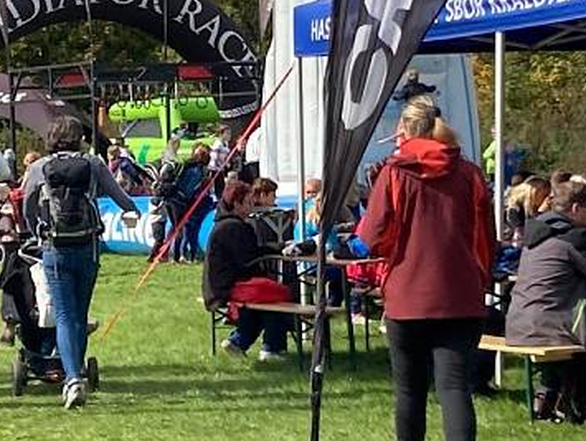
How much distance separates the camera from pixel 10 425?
379 inches

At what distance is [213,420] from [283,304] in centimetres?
194

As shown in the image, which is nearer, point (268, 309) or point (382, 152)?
point (268, 309)

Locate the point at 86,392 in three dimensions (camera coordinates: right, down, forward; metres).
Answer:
(-1.26, 1.05, 10.55)

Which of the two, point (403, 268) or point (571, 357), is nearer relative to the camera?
point (403, 268)

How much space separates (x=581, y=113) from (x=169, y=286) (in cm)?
1658

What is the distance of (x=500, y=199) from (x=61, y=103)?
24.0 meters

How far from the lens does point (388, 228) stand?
23.0ft

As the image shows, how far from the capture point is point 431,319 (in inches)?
273

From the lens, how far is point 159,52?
4717 centimetres

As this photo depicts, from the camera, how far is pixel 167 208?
71.7 feet

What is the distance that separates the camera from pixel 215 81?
2921 centimetres

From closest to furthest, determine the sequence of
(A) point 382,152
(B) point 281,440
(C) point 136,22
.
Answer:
(B) point 281,440, (A) point 382,152, (C) point 136,22

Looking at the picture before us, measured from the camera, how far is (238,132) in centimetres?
2896

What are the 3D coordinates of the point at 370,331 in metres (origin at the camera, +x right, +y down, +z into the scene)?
(0.60, 0.86, 13.52)

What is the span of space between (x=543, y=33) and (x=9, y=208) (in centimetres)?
403

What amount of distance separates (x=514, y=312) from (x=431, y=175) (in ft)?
8.74

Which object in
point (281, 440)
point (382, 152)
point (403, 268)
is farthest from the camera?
point (382, 152)

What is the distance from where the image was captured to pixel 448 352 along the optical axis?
274 inches

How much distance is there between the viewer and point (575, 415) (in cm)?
944

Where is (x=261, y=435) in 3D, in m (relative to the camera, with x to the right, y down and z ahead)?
(-0.17, 1.14, 9.24)

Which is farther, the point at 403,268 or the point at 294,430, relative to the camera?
the point at 294,430

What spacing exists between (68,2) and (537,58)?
13.1 meters
